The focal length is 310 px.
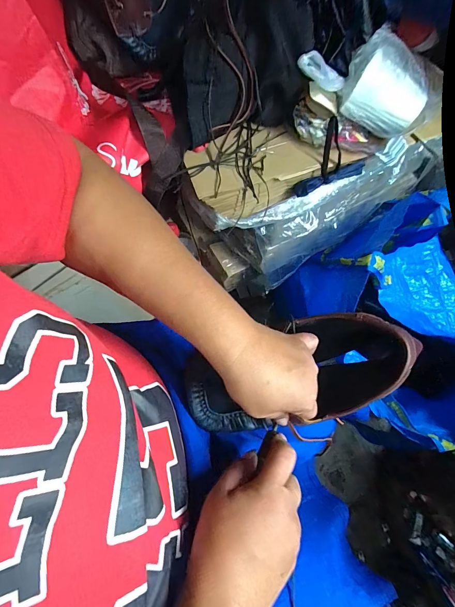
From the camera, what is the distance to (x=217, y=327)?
0.246 m

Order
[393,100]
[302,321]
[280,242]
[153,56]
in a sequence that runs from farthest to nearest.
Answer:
[280,242] > [153,56] > [393,100] > [302,321]

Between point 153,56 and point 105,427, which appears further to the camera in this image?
point 153,56

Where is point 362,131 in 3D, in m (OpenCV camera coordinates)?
(0.189, -0.242, 0.440)

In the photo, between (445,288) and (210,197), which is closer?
(210,197)

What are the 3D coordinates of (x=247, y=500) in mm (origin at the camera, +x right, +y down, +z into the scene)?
(15, 153, 243)

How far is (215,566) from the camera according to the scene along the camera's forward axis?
8.61 inches

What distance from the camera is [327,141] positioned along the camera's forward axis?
43.5 centimetres

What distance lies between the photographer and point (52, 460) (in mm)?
150

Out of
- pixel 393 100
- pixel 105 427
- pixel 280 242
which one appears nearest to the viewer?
pixel 105 427

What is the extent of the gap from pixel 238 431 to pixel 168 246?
0.222 metres

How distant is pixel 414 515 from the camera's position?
65.7cm

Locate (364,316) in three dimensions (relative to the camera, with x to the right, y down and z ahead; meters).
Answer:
(0.133, 0.013, 0.304)

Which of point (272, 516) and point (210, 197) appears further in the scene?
point (210, 197)

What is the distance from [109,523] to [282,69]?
485 millimetres

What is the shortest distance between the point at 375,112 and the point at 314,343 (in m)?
0.315

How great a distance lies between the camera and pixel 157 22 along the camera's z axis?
1.333 ft

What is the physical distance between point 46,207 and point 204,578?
0.272m

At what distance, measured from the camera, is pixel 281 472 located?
0.851 feet

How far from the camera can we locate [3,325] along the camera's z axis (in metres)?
0.142

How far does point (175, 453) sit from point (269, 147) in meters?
0.419

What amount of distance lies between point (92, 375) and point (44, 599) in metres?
0.098

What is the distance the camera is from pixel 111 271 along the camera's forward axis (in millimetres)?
241
